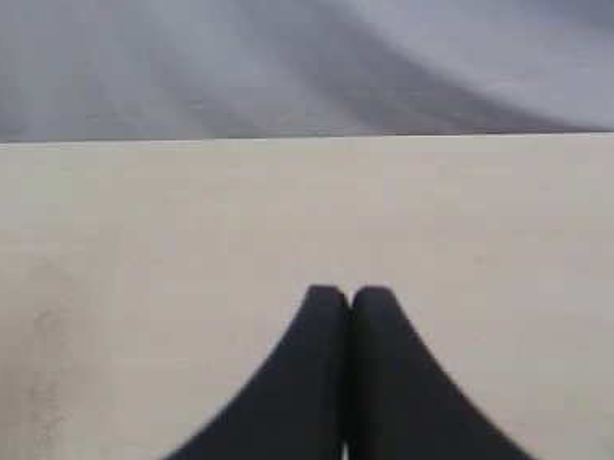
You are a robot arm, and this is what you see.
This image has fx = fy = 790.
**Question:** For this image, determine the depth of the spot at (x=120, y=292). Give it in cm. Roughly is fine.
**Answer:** around 52 centimetres

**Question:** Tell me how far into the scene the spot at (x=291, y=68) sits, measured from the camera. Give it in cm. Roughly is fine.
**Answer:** around 124 centimetres

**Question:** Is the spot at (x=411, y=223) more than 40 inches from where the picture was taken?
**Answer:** no

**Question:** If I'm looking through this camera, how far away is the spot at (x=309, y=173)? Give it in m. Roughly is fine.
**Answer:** around 0.65 metres

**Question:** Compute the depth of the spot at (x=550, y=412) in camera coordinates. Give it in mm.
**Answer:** around 407 millimetres

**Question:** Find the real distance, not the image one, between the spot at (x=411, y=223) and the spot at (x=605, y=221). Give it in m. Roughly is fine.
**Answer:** around 0.14 metres

